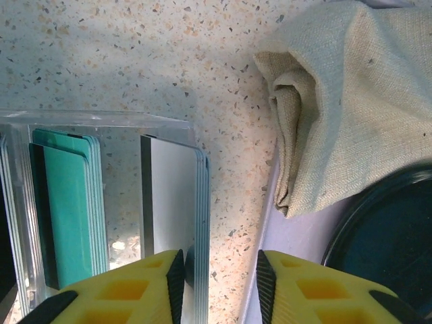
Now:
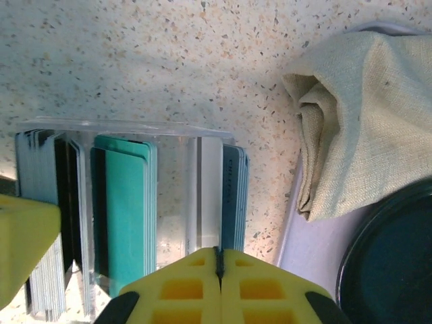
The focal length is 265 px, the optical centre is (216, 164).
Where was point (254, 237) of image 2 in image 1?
[230, 235]
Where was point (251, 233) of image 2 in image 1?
[226, 231]
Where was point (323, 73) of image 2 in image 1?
[299, 48]
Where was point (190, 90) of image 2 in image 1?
[150, 73]
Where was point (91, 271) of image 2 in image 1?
[37, 288]
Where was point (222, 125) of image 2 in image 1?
[188, 113]
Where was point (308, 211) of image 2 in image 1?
[286, 206]
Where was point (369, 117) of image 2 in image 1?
[351, 100]
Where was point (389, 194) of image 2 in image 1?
[372, 183]
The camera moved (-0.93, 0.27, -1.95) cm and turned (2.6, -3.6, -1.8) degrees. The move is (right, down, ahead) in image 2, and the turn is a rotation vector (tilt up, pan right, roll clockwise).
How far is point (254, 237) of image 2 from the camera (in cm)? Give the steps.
In image 1: (230, 235)
Lens distortion: small
With the camera's turn undone = (230, 235) rotated by (-2.6, 3.6, 1.8) degrees = (245, 249)
Shift in y = 249 - 237 = 12 px
Pixels from centre = 249 - 164 = 85 px
Depth = (focal length * move down - pixels from centre * move ahead) / shift = (265 * 0.27 - 85 * (-1.95)) / 12 = (71.55 - (-165.75)) / 12 = 237.3 / 12 = 19.8 cm
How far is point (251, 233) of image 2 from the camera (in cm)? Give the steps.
In image 1: (226, 231)
Lens distortion: small
With the camera's turn undone = (226, 231) rotated by (-2.6, 3.6, 1.8) degrees = (241, 245)
Shift in y = 245 - 233 = 12 px
Pixels from centre = 245 - 164 = 81 px
Depth = (focal length * move down - pixels from centre * move ahead) / shift = (265 * 0.27 - 81 * (-1.95)) / 12 = (71.55 - (-157.95)) / 12 = 229.5 / 12 = 19.1 cm
